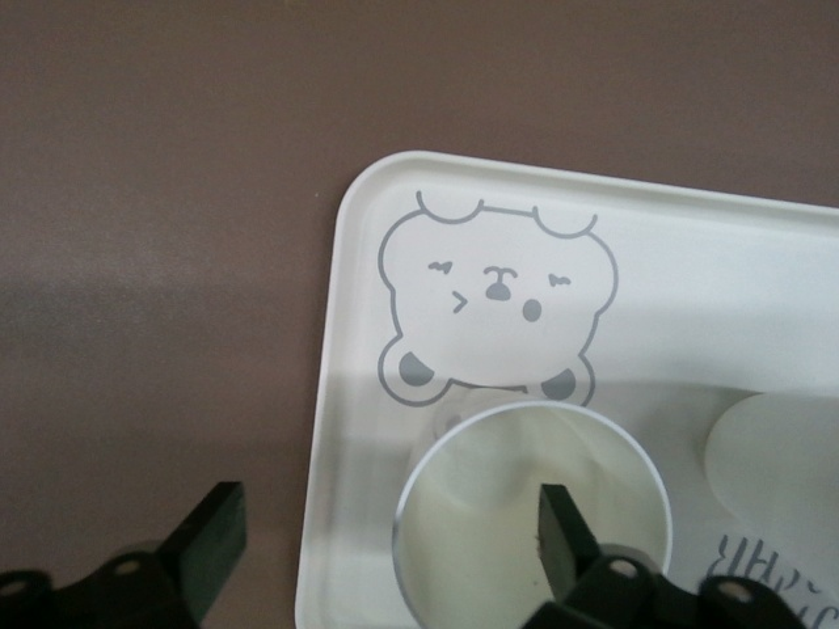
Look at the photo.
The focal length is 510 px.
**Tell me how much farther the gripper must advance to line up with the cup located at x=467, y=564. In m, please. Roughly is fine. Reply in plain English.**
I'd say 0.02 m.

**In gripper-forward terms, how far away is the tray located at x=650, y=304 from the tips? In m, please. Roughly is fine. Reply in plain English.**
I'd say 0.06 m.

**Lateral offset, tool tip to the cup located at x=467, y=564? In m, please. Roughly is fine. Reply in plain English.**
0.03 m right, roughly.

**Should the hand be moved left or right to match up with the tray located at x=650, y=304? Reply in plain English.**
Right, as far as I can tell.

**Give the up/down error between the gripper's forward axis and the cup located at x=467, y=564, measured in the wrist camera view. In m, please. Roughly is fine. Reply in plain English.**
Jog 0.03 m down.

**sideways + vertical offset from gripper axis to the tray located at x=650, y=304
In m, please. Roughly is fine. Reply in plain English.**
It's 0.11 m right and 0.06 m up.

